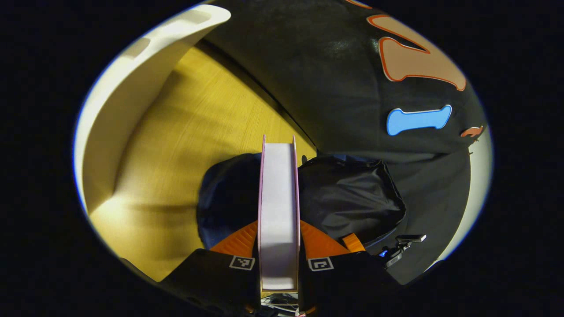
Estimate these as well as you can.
the pink-covered book at pixel (279, 207) distance from lens: 10.5 cm.
the point at (285, 74) depth: 25.8 cm.
estimated 3D distance, the pink-covered book at pixel (279, 207) to the yellow wooden table at pixel (176, 145): 19.6 cm.
